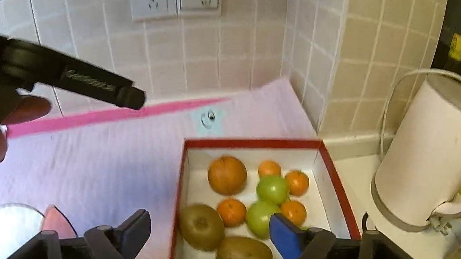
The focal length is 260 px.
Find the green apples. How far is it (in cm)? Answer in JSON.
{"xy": [271, 188], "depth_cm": 35.4}
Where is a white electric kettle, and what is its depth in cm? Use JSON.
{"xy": [432, 158], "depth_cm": 27.4}
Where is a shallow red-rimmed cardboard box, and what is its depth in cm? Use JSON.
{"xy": [177, 213], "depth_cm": 30.2}
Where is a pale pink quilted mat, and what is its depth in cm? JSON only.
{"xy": [99, 165], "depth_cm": 44.2}
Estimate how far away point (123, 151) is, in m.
0.469
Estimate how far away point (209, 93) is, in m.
0.580
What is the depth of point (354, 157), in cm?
49.2
